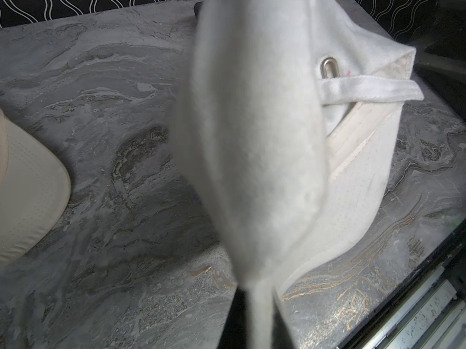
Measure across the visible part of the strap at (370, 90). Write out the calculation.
Actual span ≈ 1.7 cm
Edges: (370, 76), (371, 102)
Apparent span = √((371 - 370)² + (102 - 76)²) = 26 px
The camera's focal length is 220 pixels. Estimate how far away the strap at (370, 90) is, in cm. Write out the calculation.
Depth = focal length · actual span / apparent span = 220 · 1.7 / 26 = 14.4 cm
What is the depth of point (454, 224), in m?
0.390
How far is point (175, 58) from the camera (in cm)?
43.7
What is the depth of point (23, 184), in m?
0.295
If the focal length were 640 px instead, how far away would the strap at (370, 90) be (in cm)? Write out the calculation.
Depth = focal length · actual span / apparent span = 640 · 1.7 / 26 = 41.8 cm
